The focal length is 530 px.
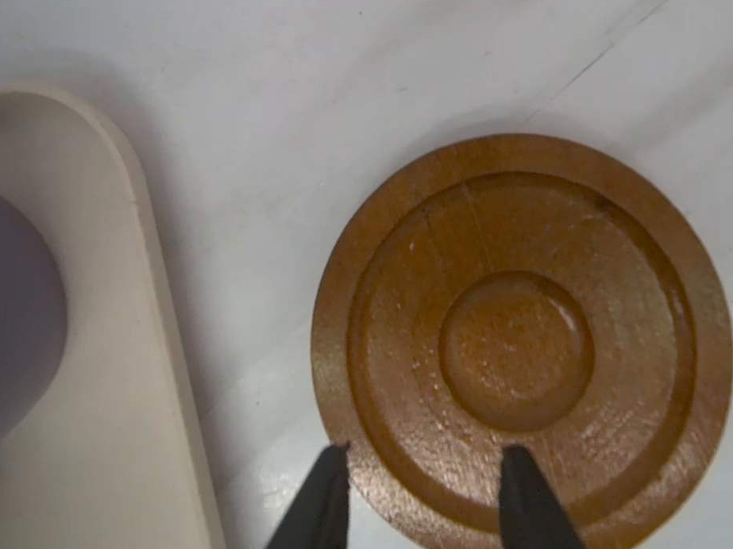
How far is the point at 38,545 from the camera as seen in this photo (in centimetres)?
19.2

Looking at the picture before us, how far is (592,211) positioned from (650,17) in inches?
2.01

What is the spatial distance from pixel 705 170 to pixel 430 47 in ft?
0.264

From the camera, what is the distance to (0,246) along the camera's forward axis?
15.5 cm

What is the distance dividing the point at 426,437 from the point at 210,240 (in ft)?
0.268

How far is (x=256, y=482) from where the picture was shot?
0.177 metres

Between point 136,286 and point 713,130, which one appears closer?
point 713,130

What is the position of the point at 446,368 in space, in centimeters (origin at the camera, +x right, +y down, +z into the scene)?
(2.3, 2.3, 15.4)

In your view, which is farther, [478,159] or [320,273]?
[320,273]

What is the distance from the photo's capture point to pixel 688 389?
137 mm

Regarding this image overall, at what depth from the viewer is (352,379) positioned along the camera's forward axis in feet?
0.508

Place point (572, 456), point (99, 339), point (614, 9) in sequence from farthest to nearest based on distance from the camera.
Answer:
point (99, 339), point (572, 456), point (614, 9)

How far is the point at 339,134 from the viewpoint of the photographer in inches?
5.90

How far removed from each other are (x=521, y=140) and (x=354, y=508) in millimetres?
113

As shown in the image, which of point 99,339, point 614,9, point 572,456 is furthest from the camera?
point 99,339

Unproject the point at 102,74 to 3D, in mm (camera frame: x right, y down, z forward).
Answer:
(-78, -56, 159)

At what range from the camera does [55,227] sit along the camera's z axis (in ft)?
0.552

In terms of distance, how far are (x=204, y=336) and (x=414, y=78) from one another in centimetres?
9.5

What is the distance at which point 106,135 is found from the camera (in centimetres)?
14.7

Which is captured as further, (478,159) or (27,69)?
(27,69)

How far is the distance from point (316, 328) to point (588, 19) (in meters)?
0.107

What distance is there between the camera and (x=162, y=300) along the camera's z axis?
159 millimetres

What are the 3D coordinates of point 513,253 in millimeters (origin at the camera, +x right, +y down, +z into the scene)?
(39, -6, 140)
